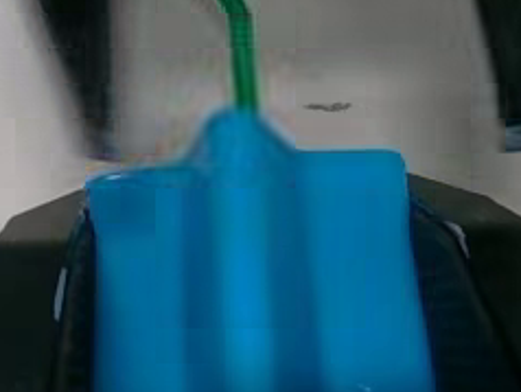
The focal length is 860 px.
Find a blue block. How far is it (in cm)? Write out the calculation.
Pixel: (259, 312)
Edges: (97, 307), (414, 281)
Size in the image = sqrt((414 - 97)**2 + (307 - 281)**2) = 318 px
Real size ~ 2.8 cm
Depth = focal length * real size / size in the image = 860 * 2.8 / 318 = 7.6 cm
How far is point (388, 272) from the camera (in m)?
0.076
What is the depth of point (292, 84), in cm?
10.6
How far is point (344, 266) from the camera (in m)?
0.076
